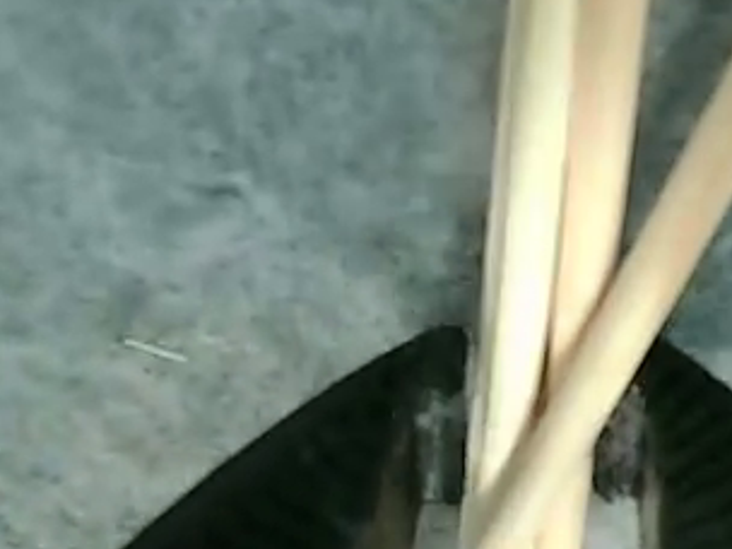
Question: Which is closer: the surface at 152,422, the surface at 453,319? Reply in plain English.
Answer: The surface at 453,319.

Question: Which is closer: the surface at 237,15, the surface at 37,249? Reply in plain English.
Answer: The surface at 237,15.

Question: Which is closer: the surface at 90,492, the surface at 429,490? Reply in plain English.
Answer: The surface at 429,490.

